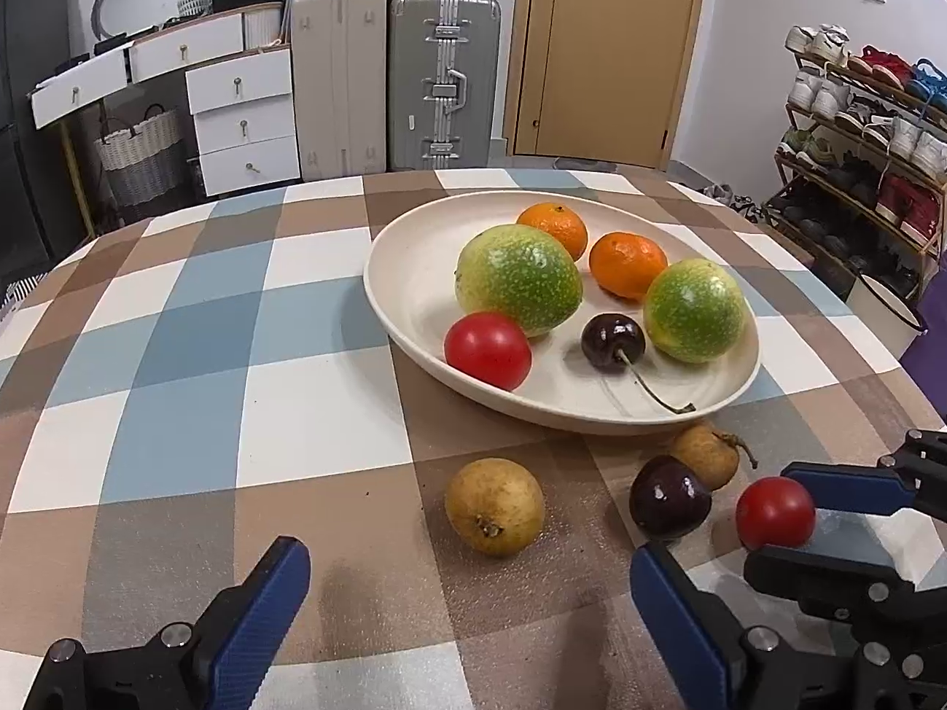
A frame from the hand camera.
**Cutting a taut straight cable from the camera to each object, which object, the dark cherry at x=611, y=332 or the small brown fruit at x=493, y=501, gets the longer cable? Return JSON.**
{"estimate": "the dark cherry"}

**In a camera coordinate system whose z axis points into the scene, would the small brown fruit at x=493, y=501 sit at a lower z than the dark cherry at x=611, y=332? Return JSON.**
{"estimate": "yes"}

